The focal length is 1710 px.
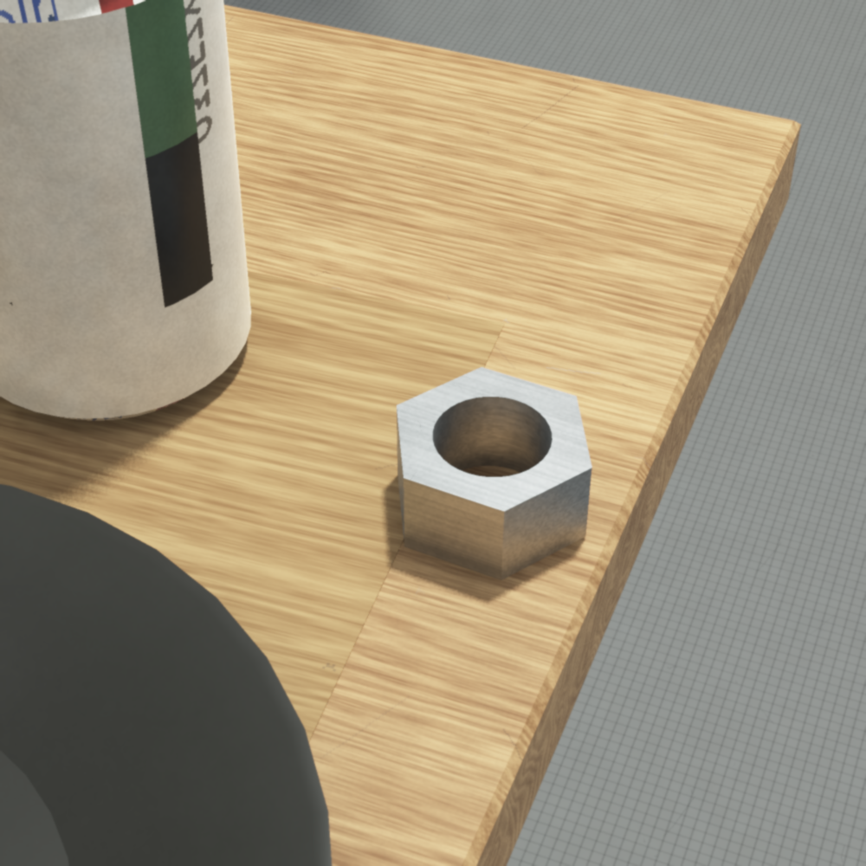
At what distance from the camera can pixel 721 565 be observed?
165.0 cm

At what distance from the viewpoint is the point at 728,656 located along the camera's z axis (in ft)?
5.133

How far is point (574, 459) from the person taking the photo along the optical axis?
35.0 cm

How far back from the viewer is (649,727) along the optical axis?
1505 millimetres

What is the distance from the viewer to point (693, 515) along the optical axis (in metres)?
1.699

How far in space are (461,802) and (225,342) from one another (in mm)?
128

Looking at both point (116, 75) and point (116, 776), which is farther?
point (116, 75)

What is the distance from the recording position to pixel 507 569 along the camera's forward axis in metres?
0.351

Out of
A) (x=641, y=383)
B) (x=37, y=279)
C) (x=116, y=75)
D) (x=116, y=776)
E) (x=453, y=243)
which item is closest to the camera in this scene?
(x=116, y=776)

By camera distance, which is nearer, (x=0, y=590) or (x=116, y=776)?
(x=116, y=776)

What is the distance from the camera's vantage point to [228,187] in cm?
36.9

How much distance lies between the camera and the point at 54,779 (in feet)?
1.014

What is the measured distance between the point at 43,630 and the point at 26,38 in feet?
0.365

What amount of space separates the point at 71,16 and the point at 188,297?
0.073 meters

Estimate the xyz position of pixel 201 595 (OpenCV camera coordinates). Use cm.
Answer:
(-4.4, 3.1, 32.2)

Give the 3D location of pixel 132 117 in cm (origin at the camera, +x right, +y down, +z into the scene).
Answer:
(-5.9, -6.2, 33.4)

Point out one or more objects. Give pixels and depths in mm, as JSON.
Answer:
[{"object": "nut", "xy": [492, 508], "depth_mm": 340}]
